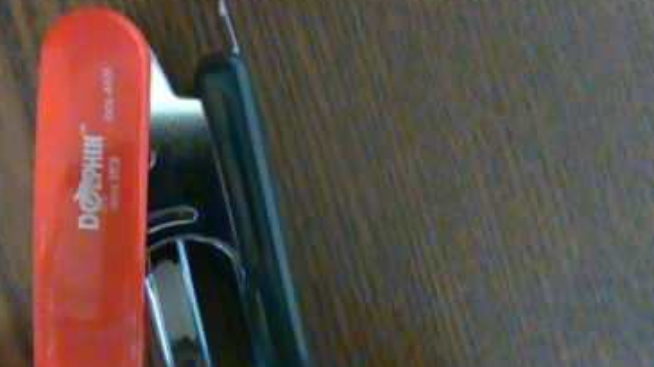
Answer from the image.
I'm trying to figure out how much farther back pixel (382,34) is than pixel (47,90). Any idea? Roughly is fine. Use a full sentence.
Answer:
The depth offset of pixel (382,34) relative to pixel (47,90) is 0.04 m.
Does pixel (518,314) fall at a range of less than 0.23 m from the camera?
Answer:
Yes.
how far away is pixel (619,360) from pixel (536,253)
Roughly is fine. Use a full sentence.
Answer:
Between pixel (536,253) and pixel (619,360), the distance is 0.03 m.
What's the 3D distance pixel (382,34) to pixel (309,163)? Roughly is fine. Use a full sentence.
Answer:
The vector from pixel (382,34) to pixel (309,163) has a length of 0.03 m.
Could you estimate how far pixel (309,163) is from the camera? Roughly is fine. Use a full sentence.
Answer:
The camera sees pixel (309,163) at a depth of 0.11 m.
